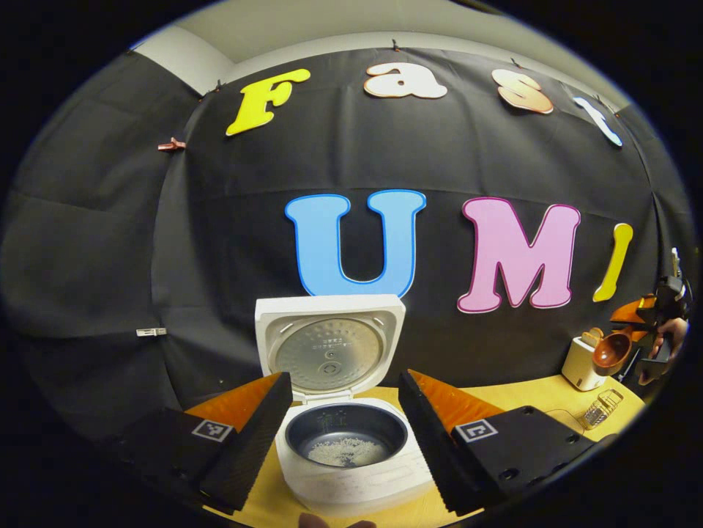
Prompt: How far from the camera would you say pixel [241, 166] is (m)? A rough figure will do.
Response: 0.58

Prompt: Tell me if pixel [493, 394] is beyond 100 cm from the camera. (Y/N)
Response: N

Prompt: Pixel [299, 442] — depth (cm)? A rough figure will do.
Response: 31

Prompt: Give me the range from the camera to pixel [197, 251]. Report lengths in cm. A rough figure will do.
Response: 64

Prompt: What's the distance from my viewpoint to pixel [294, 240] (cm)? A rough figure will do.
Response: 57

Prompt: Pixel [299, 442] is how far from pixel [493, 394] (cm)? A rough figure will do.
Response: 59

